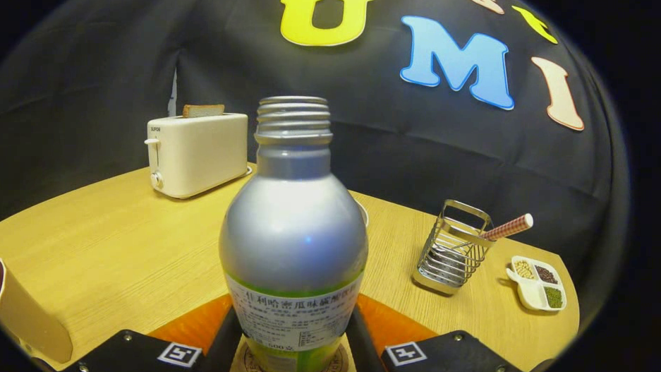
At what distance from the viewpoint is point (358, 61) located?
51.6 centimetres

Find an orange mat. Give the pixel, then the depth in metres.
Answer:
[191,326], 0.079 metres

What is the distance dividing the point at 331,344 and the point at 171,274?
0.725 ft

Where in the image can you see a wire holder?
(452, 248)

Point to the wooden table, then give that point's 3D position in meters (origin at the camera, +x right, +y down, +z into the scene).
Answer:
[120, 246], at (-0.308, 0.096, 0.226)

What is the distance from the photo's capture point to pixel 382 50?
485 mm

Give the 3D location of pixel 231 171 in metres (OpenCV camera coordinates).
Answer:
(-0.223, -0.042, 0.489)

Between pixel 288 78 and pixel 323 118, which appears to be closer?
pixel 323 118

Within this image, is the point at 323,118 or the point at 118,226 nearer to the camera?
the point at 323,118

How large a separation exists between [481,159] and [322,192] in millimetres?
545

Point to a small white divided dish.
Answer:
(537, 282)

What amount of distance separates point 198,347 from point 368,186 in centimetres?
55.6

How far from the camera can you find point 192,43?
2.189 ft

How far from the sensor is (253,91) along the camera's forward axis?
2.108 ft

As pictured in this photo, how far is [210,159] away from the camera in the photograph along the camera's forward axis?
0.419m

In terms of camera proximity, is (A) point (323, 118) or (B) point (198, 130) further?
(B) point (198, 130)

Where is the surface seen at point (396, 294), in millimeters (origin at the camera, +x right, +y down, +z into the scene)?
(82, 141, 234)

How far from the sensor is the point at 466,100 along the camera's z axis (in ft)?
1.476

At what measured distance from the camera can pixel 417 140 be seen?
52.1cm

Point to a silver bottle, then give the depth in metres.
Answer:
[293, 238], 0.070 metres

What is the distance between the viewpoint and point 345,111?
56.5 cm

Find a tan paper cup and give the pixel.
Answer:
(19, 305)

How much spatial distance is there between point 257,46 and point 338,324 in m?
0.811
